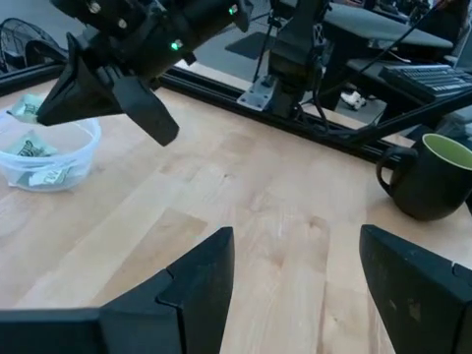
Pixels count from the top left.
A gripper closing on the cup near (437,172) needs an opening of about 12 centimetres.
